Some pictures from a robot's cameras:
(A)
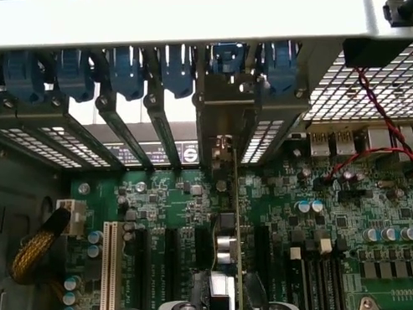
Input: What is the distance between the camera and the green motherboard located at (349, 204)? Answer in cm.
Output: ~23.6 centimetres.
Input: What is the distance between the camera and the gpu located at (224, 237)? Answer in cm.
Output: ~16.7 centimetres.
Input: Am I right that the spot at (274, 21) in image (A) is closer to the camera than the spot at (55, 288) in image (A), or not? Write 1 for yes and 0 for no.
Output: 1
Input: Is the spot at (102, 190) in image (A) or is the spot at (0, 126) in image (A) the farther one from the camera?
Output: The spot at (102, 190) in image (A).
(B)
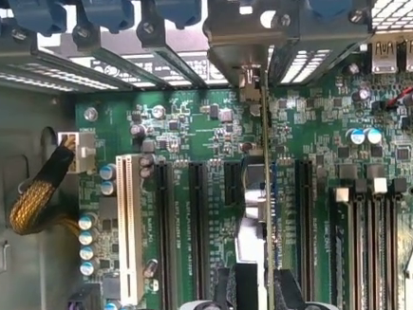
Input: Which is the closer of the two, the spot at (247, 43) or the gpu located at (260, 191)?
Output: The spot at (247, 43).
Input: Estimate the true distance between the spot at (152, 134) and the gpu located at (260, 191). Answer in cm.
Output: ~9.5 centimetres.
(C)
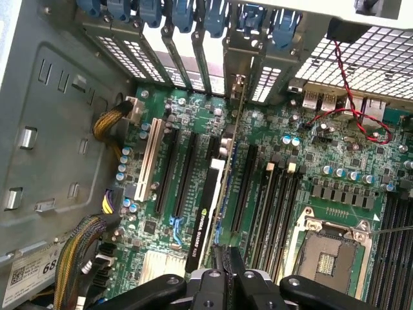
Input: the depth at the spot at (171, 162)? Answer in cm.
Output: ~26.2 centimetres.
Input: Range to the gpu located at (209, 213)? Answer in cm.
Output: ~19.0 centimetres.
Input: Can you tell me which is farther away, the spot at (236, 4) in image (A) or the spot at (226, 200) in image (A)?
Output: The spot at (226, 200) in image (A).
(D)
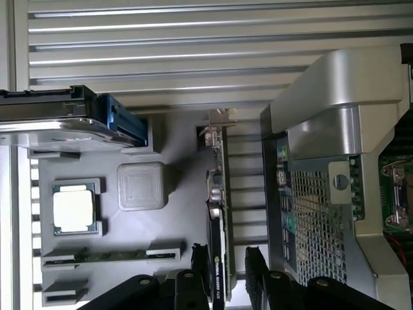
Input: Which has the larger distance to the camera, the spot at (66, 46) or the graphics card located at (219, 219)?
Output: The spot at (66, 46).
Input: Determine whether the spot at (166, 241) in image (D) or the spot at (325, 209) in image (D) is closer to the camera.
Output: The spot at (325, 209) in image (D).
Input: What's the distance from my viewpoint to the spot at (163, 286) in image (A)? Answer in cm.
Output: ~22.0 centimetres.
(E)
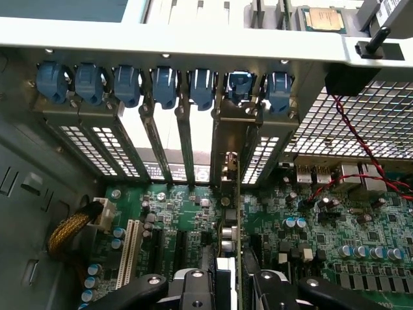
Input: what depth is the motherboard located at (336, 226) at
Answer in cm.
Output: ~22.3 centimetres.
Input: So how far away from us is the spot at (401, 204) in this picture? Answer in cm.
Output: ~23.3 centimetres.
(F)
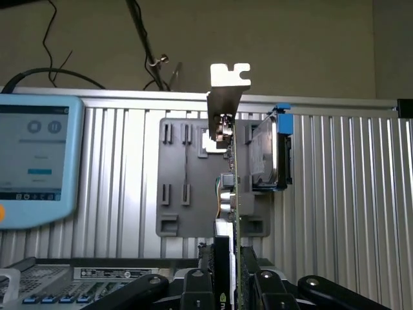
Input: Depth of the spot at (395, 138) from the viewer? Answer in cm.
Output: ~50.8 centimetres.
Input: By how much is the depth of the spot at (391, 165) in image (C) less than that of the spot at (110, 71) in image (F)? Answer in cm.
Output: 111.0 centimetres.
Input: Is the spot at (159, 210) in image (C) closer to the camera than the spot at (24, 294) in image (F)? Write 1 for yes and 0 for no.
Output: 1
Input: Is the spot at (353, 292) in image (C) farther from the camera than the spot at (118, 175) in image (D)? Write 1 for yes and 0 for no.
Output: 1
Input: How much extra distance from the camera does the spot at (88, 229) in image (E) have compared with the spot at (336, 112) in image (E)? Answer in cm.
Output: ~4.8 centimetres.
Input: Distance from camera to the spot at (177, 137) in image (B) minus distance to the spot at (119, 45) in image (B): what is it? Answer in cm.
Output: ~10.1 centimetres.
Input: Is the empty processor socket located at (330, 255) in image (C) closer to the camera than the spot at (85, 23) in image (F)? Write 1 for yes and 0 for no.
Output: 1
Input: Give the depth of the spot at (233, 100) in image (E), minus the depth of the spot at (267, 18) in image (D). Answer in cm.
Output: -16.4 centimetres.
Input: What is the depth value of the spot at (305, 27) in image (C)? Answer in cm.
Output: ~15.2 centimetres.
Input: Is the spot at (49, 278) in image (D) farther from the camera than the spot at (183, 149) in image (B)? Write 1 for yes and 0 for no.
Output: 1
